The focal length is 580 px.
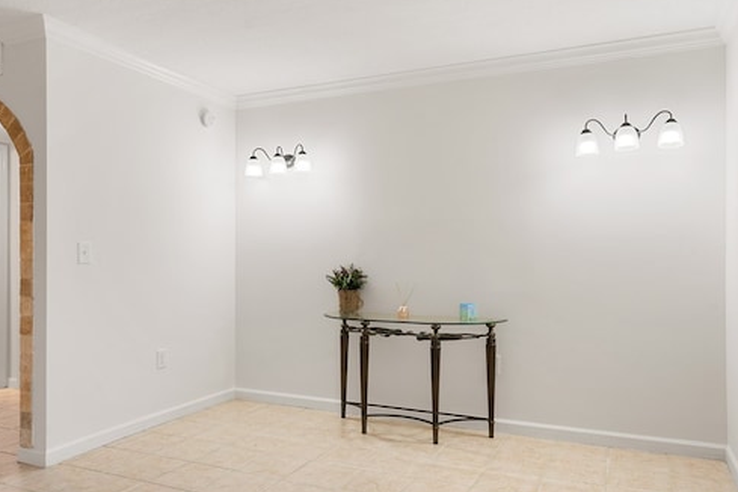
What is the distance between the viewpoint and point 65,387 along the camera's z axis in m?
3.39

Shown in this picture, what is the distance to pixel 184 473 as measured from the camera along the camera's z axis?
321cm

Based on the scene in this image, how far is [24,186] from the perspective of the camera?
132 inches

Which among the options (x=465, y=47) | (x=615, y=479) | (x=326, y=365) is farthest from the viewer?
(x=326, y=365)

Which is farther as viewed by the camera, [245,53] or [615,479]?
[245,53]

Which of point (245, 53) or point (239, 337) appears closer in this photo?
point (245, 53)

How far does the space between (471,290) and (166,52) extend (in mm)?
2579

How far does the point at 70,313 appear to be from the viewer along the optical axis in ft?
11.2

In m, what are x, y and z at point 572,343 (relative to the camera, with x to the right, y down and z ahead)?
(1.32, 0.63, 3.74)

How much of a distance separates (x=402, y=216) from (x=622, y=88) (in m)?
1.68

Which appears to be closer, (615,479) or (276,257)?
(615,479)

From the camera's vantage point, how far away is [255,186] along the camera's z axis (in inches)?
189

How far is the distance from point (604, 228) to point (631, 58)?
107 centimetres

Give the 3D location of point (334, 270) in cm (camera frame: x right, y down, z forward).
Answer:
(-27, 19, 446)

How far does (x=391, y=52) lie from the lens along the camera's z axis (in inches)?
149

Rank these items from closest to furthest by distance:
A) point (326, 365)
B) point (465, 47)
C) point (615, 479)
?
1. point (615, 479)
2. point (465, 47)
3. point (326, 365)

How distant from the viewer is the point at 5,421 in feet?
13.8

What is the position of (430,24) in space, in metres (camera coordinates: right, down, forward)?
(0.36, -1.27, 3.34)

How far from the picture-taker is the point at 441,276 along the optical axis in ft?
13.5

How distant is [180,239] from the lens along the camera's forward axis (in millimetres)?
4310

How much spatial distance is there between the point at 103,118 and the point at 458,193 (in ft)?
7.76

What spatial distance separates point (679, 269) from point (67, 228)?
144 inches

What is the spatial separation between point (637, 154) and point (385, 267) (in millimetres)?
1858
